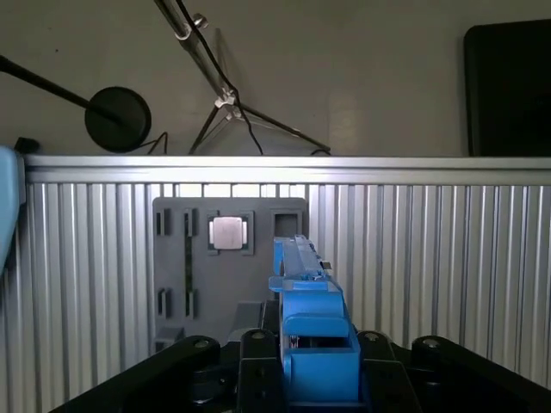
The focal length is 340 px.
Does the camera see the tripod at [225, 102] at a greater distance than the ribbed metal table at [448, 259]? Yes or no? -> yes
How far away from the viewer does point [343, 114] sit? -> 1296 mm
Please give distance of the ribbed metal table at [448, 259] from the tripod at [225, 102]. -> 700 mm
